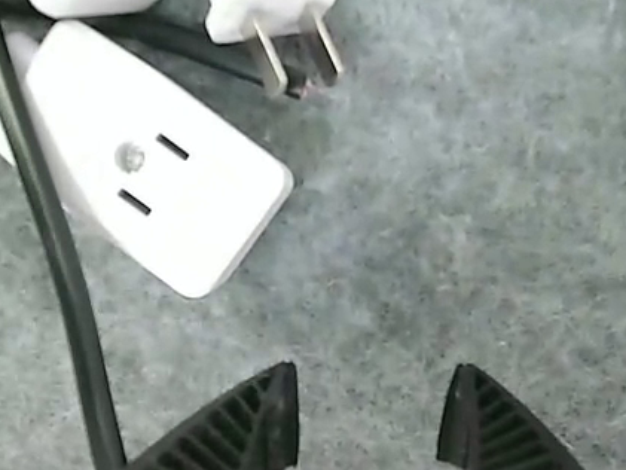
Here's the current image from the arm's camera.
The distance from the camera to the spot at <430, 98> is 14.5 centimeters.
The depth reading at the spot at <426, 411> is 14.9 centimeters.
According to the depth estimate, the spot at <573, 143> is 14.6 centimeters from the camera.
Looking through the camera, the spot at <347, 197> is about 14.6 centimeters away.
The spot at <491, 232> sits 14.7 centimeters from the camera.
